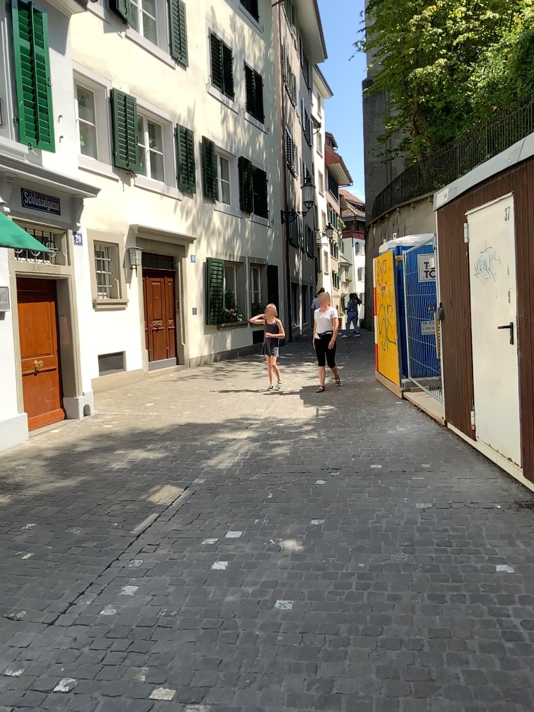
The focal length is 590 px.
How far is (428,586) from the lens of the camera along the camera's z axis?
3.05 m

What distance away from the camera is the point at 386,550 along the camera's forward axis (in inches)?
138

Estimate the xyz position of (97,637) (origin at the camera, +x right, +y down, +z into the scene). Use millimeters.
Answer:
(-809, 1340, 2805)

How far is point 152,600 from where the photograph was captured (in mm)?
3109

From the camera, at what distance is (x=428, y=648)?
8.31 feet

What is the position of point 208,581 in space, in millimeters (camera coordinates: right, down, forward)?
(-330, 1259, 3281)

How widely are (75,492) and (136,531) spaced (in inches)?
41.9

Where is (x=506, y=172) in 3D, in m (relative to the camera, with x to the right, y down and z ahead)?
(1.74, -1.33, 4.33)

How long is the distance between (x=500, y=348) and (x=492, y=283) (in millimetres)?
513

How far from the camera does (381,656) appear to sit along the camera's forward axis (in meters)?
2.50

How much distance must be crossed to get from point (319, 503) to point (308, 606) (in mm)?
1465

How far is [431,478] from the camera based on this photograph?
4738mm

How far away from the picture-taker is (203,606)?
3.02 meters

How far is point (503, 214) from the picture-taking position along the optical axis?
4348 mm

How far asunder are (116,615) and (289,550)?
1.09 m

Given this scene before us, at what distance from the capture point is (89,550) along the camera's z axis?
377cm
